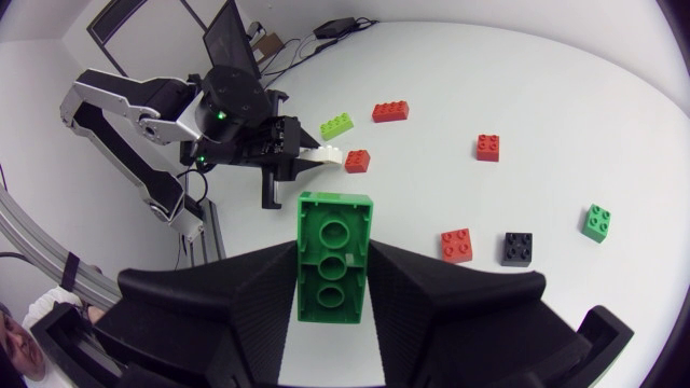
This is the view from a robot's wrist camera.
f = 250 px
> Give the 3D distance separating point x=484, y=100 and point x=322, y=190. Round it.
13 inches
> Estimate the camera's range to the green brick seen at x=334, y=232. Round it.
4 inches
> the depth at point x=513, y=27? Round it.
17 inches
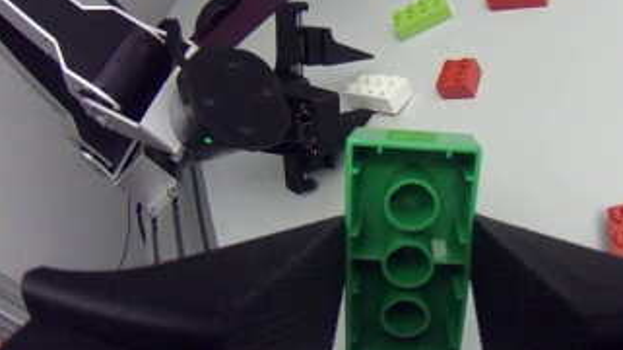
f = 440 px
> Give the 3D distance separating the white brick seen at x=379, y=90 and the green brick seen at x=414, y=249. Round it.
12 inches
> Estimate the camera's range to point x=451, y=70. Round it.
14 inches
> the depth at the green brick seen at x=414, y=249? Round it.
4 inches
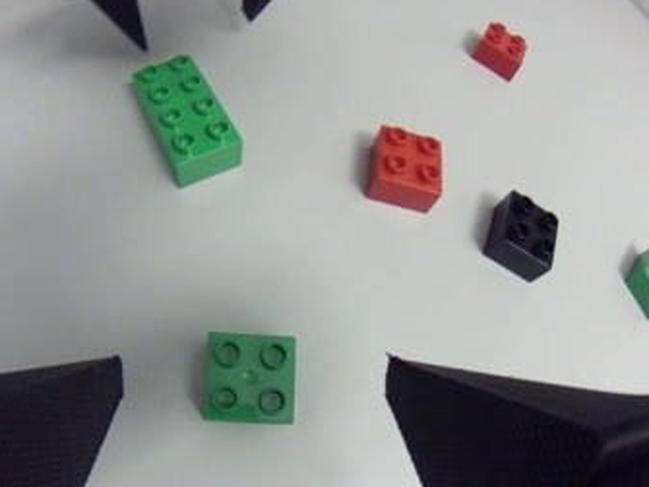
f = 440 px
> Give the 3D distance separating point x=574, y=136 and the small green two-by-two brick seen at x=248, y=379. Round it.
10 inches
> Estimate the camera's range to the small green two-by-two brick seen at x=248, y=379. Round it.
6 inches
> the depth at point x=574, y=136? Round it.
11 inches
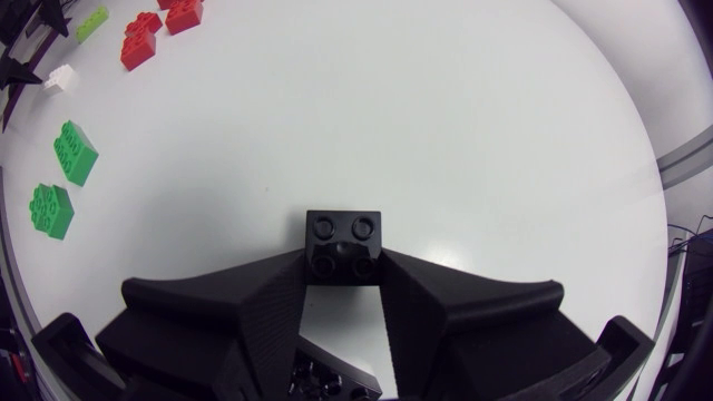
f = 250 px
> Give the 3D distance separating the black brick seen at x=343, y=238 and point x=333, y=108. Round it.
3 inches
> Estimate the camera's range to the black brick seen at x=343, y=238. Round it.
4 inches
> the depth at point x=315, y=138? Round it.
6 inches
